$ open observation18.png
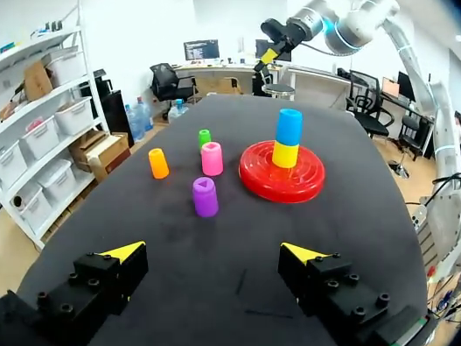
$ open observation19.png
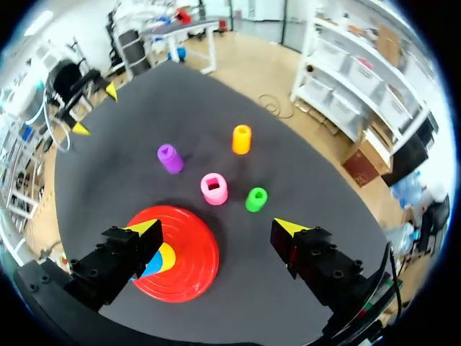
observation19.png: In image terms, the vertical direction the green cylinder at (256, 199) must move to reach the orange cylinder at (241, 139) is up.
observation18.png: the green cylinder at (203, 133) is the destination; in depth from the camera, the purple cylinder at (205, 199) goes farther
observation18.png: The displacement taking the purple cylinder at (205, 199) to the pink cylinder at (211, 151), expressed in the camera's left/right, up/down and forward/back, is 0.5 centimeters right, 8.0 centimeters up and 7.1 centimeters forward.
